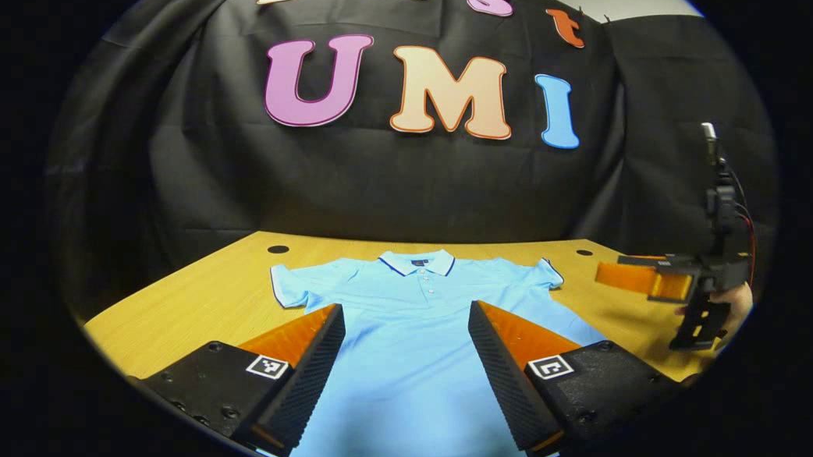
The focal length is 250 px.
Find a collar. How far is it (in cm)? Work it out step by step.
Position in the image: (439, 263)
Edge pixels: (383, 262), (453, 262)
Apparent size = 453 - 383 = 70 px
Real size ≈ 14.4 cm
Distance = focal length × real size / apparent size = 250 × 14.4 / 70 = 51.4 cm
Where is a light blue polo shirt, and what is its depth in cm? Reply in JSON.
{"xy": [412, 366], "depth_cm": 19.3}
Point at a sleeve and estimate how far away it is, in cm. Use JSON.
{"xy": [301, 285], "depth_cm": 35.6}
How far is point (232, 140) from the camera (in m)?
0.587
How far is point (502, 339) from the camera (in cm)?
9.4
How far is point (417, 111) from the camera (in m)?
0.613
